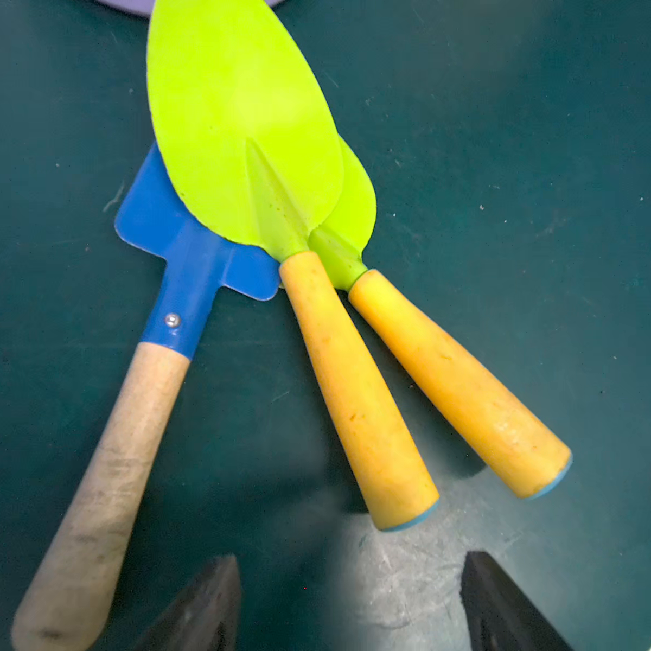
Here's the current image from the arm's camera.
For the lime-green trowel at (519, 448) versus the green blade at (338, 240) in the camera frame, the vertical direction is down.
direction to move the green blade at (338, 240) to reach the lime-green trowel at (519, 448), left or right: right
